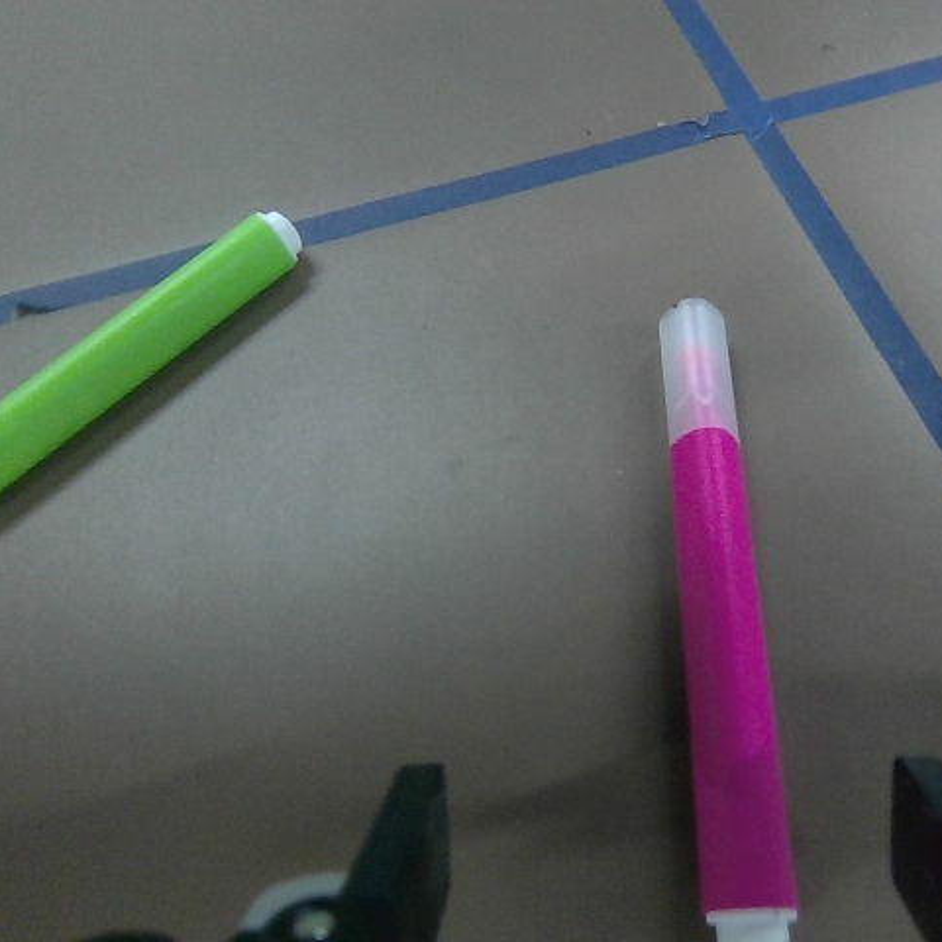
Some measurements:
Are my finger tips less than 0.82 cm off from the purple pen at (748,897)? Yes or no?
no

